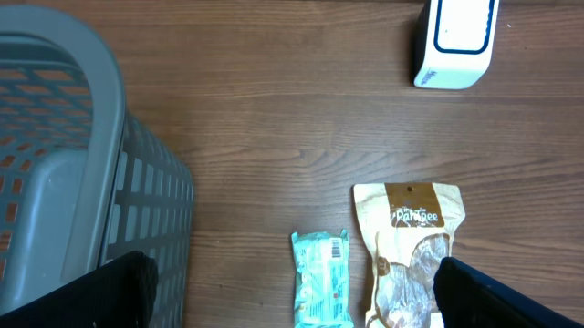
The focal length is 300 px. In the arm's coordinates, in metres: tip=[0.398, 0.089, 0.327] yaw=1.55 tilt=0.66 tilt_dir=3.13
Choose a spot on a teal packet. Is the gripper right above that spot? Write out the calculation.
Teal packet: pixel (319, 247)
Spot straight below the gripper: (293, 236)
Error right in the image ~ 0.034 m
Error up in the image ~ -0.014 m
Image right, in the arm's axes = (cos(yaw), sin(yaw)) = (cos(1.55), sin(1.55)) = (0.021, 1.000)
Image up, in the arm's axes = (-sin(yaw), cos(yaw)) = (-1.000, 0.021)
Move = error right * image right + error up * image up = 0.034 * (0.021, 1.000) + (-0.014) * (-1.000, 0.021) = (0.015, 0.034) m
Goal = tip + move = (0.398, 0.089) + (0.015, 0.034) = (0.413, 0.123) m
Length of the move = sqrt(0.015**2 + 0.034**2) = 0.037 m
Lined up (within 0.02 m)? 0.037 >= 0.02, so no
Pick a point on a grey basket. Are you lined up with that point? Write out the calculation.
Grey basket: pixel (96, 183)
Spot straight below the gripper: (293, 236)
Error right in the image ~ -0.102 m
Error up in the image ~ 0.034 m
Image right, in the arm's axes = (cos(yaw), sin(yaw)) = (cos(1.55), sin(1.55)) = (0.021, 1.000)
Image up, in the arm's axes = (-sin(yaw), cos(yaw)) = (-1.000, 0.021)
Move = error right * image right + error up * image up = -0.102 * (0.021, 1.000) + 0.034 * (-1.000, 0.021) = (-0.036, -0.101) m
Goal = tip + move = (0.398, 0.089) + (-0.036, -0.101) = (0.362, -0.012) m
Length of the move = sqrt((-0.036)**2 + (-0.101)**2) = 0.107 m
Lined up (within 0.02 m)? 0.107 >= 0.02, so no
